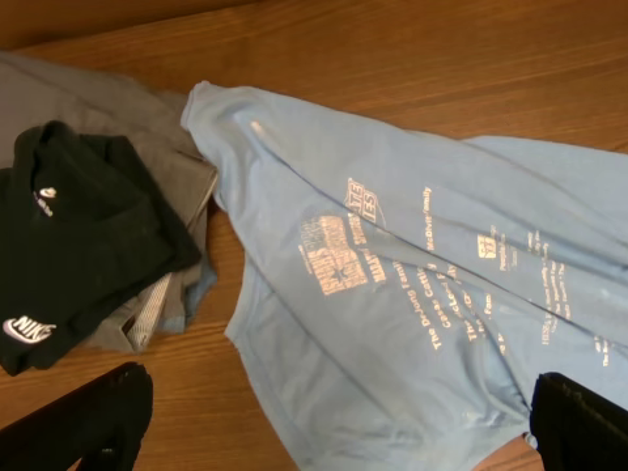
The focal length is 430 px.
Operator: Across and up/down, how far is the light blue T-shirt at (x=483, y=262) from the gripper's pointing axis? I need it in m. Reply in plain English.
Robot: Aligning the claw with the light blue T-shirt at (x=483, y=262) in the gripper's frame takes 0.150 meters to the right and 0.155 meters down.
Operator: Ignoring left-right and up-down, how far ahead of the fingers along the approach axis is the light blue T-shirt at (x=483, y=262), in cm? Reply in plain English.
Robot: Counting only the direction the gripper points, the light blue T-shirt at (x=483, y=262) is ahead of the jaw tips by 33.0 centimeters.
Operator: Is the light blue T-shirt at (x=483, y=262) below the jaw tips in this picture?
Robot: No.
